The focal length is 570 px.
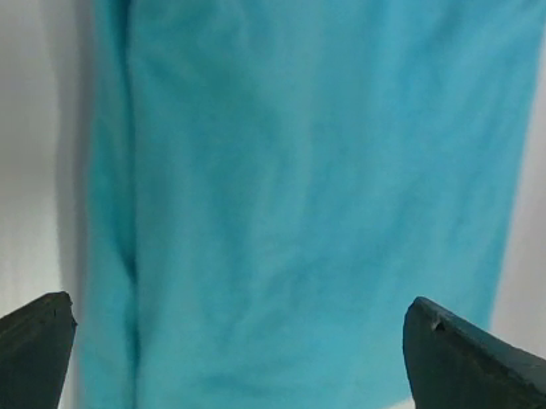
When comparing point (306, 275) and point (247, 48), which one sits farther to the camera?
point (306, 275)

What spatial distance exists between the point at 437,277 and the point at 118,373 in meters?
0.163

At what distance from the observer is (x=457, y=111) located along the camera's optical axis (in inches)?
10.53

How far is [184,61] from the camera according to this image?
0.192 m

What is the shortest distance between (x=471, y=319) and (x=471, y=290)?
19 mm

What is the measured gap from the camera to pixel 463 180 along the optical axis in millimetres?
280

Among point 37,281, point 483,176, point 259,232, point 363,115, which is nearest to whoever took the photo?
point 37,281

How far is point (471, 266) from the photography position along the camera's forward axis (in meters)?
0.300

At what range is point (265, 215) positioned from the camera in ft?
0.718

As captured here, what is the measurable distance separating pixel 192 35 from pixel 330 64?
0.198 feet

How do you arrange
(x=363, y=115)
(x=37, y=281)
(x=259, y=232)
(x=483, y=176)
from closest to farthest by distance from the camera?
(x=37, y=281) < (x=259, y=232) < (x=363, y=115) < (x=483, y=176)

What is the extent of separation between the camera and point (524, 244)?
38.5cm

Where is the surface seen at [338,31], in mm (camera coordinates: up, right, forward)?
(67, 25, 228)

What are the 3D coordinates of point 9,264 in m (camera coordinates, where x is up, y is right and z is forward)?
(-0.020, -0.089, 0.187)

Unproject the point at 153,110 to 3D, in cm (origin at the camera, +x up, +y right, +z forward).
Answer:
(3.1, -4.0, 18.8)

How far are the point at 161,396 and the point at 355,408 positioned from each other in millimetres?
115

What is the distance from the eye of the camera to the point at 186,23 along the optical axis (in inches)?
7.50

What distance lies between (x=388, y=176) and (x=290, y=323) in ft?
0.252

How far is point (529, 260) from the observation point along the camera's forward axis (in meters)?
0.395

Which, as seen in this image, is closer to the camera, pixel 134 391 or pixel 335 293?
pixel 134 391

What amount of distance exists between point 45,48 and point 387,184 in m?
0.149

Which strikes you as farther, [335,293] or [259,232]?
[335,293]

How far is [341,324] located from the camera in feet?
0.854
